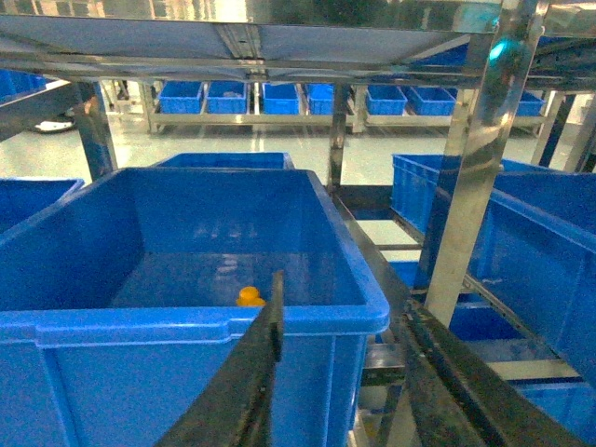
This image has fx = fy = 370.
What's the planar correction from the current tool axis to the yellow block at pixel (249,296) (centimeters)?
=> 8.0 centimeters to the left, 25.3 centimeters down
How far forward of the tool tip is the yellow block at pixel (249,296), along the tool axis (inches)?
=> 11.9 inches
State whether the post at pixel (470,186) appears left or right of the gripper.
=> right
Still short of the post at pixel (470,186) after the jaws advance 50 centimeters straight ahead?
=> no
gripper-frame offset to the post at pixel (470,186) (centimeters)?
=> 14.5 centimeters to the right, 6.9 centimeters down, 23.9 centimeters forward
